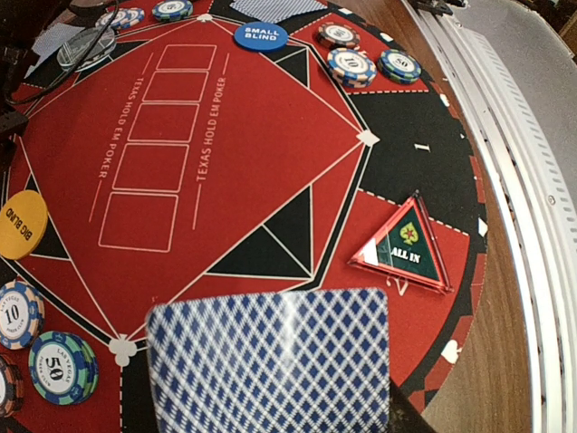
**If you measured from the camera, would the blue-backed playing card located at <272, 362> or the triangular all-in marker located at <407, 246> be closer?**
The blue-backed playing card is nearer.

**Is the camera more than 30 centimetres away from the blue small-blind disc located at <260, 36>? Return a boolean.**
False

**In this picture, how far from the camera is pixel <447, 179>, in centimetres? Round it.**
Maybe 20 centimetres.

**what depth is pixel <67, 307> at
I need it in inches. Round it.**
5 inches from the camera.

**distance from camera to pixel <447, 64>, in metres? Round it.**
0.28 metres from the camera.

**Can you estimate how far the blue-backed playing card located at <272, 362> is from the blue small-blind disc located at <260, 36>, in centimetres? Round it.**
roughly 26 centimetres

